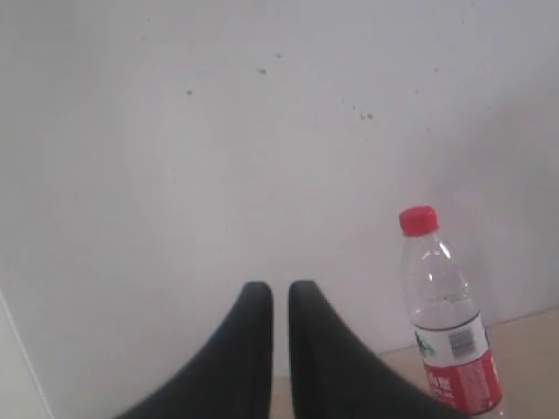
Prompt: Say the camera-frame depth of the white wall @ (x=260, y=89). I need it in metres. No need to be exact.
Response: Approximately 0.67 metres.

